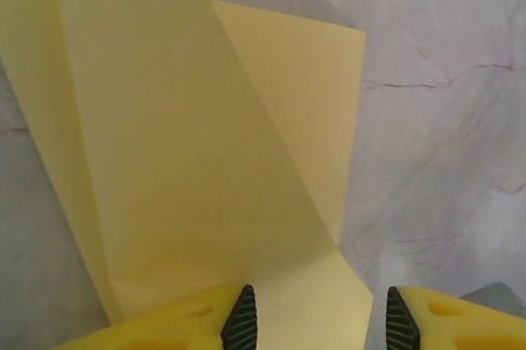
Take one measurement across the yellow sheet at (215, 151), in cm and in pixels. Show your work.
Physical span ≈ 6.8 cm
Edge pixels: (67, 214), (356, 93)
Apparent span = √((356 - 67)² + (214 - 93)²) = 313 px
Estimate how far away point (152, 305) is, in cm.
8.7
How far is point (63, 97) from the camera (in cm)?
7.1
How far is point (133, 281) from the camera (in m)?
0.08
